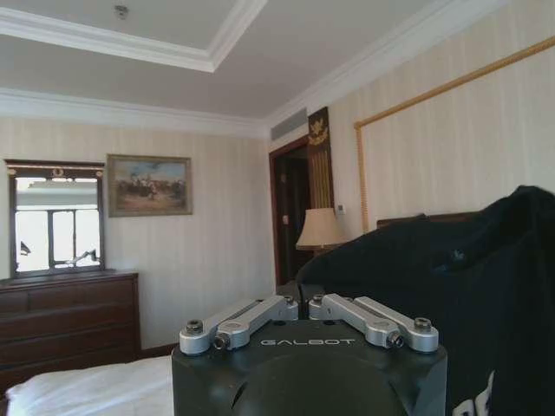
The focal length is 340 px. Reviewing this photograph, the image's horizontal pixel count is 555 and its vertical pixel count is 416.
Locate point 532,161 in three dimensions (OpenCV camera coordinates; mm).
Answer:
(1263, -257, 1693)

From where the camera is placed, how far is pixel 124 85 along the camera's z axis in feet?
9.618

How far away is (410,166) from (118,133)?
2691mm

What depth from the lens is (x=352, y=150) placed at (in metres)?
2.818

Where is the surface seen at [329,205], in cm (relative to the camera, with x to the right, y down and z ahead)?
(45.0, -6.4, 308.2)

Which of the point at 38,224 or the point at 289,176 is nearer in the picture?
the point at 38,224

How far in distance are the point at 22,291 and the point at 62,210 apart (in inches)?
31.65

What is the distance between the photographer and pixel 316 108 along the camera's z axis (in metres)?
3.233

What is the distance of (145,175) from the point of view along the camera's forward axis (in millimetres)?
3393

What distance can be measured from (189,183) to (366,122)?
1.924 m

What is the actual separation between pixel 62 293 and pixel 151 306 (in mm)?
914

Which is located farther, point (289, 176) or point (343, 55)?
point (289, 176)

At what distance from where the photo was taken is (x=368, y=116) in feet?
8.735

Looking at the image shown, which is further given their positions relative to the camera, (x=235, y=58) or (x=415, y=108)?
(x=235, y=58)

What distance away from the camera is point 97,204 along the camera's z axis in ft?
10.270

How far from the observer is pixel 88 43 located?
2335mm

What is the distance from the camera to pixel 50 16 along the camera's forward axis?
2171mm
